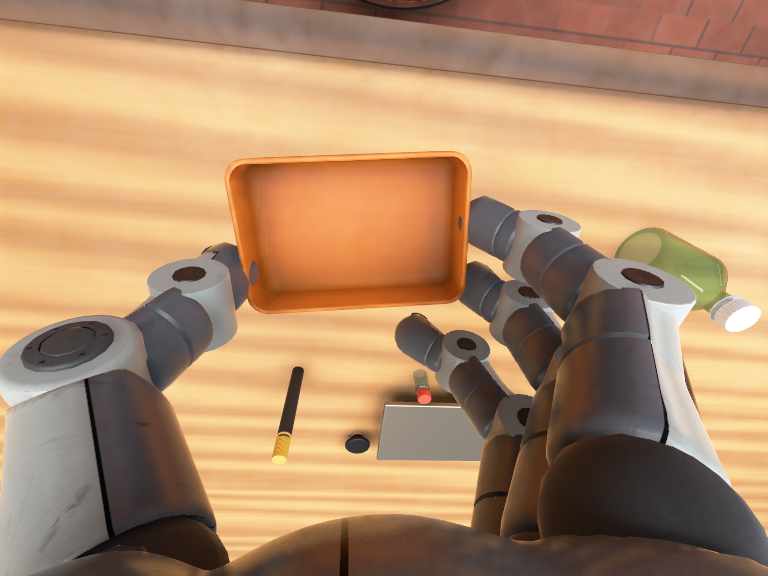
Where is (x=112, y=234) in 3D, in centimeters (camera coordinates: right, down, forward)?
(-28.4, -5.6, 36.5)

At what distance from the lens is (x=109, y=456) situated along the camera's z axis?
2.53 inches

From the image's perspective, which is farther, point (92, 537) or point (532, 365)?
point (532, 365)

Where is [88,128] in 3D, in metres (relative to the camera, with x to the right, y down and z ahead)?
(-0.264, -0.143, 0.312)

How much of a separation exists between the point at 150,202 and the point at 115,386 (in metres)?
0.339

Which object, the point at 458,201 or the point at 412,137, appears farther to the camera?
the point at 412,137

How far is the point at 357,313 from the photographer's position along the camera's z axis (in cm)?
43.5

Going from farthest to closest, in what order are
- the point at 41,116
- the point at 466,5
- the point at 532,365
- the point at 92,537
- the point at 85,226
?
the point at 466,5, the point at 85,226, the point at 41,116, the point at 532,365, the point at 92,537

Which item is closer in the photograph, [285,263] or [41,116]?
[285,263]

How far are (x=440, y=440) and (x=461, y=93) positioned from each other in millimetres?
456

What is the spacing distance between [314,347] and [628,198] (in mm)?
404

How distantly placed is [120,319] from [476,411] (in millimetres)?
121

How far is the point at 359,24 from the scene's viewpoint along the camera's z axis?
27.3 cm

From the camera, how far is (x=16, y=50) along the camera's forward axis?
0.919 feet

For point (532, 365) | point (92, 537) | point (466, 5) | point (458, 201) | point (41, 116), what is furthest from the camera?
point (466, 5)

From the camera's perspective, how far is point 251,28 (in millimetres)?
271

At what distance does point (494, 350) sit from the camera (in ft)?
1.577

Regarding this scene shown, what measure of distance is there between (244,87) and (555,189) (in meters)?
0.314

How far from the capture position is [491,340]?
0.471 m

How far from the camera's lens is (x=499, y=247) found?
130 mm

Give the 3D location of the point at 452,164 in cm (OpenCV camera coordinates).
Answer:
(2.9, -5.3, 14.9)

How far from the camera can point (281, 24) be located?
0.270 metres

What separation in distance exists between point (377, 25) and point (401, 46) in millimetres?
24
